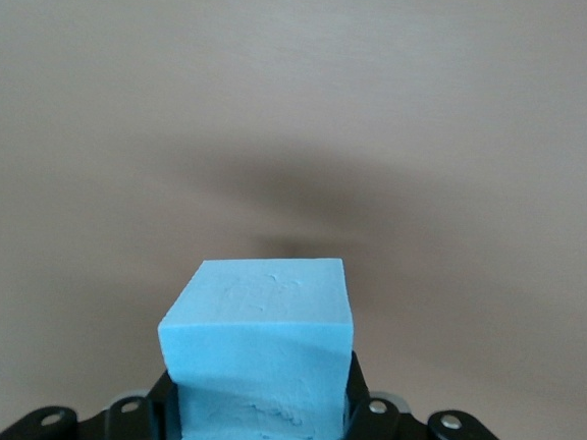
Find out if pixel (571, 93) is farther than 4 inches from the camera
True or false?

True

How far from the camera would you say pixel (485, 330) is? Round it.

Close to 11 inches.

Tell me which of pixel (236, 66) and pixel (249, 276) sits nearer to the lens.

Pixel (249, 276), I think.

